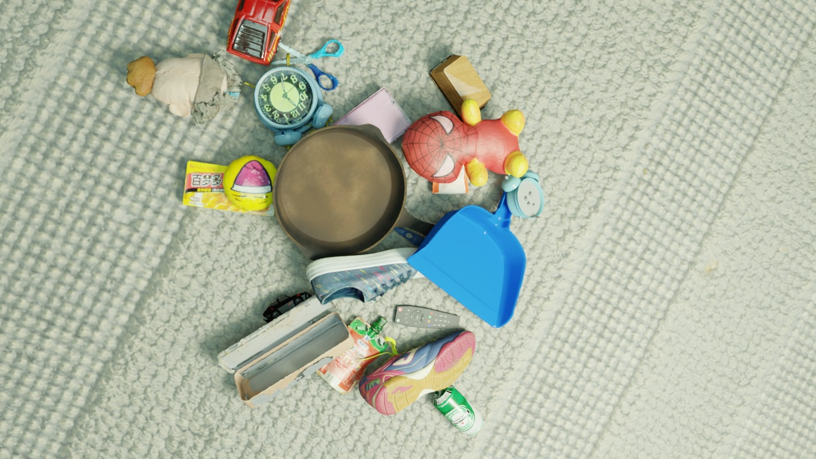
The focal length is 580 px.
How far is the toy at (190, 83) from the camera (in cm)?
94.8
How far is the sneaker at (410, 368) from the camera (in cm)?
107.3
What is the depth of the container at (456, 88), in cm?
104.9
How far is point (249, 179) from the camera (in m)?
0.955
